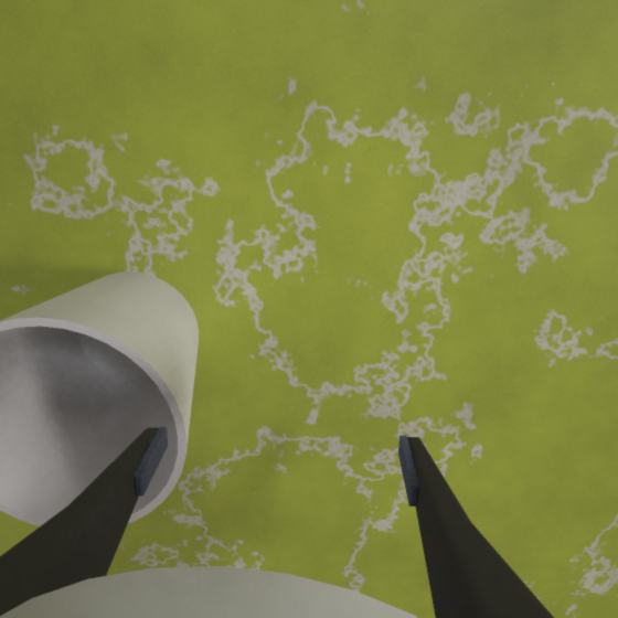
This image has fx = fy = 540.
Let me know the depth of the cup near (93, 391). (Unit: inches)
10.2 in.
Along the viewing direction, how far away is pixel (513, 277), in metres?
0.254 m.
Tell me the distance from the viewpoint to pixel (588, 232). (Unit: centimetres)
24.5 cm.
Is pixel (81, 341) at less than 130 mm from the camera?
No.
